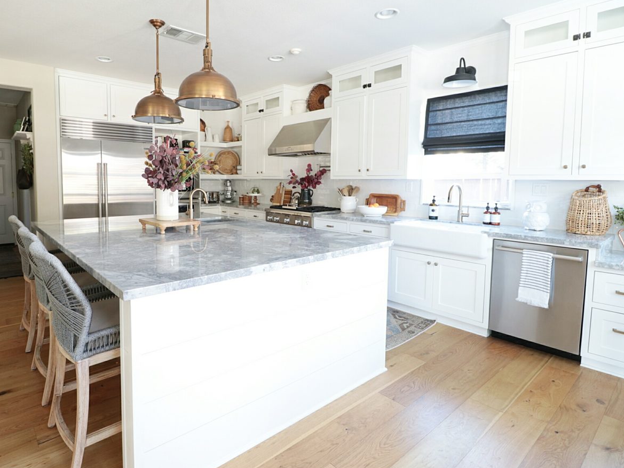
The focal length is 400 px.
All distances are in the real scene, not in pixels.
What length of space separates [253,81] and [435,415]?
4452mm

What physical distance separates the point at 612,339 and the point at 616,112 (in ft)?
5.01

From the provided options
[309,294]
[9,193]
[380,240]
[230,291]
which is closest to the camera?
[230,291]

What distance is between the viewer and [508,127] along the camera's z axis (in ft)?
10.6

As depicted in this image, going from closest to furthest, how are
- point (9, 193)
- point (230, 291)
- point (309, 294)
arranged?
point (230, 291) < point (309, 294) < point (9, 193)

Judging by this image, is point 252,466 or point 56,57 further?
point 56,57

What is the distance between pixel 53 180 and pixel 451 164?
15.3ft

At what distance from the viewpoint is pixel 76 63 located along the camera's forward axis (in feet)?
14.7

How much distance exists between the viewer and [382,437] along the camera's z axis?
6.53 feet

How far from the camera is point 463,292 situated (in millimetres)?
3327

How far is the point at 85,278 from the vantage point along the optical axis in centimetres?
253

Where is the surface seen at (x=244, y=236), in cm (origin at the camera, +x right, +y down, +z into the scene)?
(-43, 2, 255)

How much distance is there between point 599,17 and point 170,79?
15.0 feet

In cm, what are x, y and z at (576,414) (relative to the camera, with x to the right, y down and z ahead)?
(145, 100, 220)

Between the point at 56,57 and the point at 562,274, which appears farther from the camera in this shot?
the point at 56,57

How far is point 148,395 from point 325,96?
172 inches

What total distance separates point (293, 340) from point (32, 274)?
5.90 feet

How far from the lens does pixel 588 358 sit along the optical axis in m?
2.73

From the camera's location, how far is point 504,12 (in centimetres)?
305

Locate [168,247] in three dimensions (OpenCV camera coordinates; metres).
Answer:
(-0.77, 0.07, 2.12)

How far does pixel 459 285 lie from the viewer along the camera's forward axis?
3.35 metres

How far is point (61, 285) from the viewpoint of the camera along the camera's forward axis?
1.56 metres

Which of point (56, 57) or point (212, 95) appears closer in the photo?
point (212, 95)
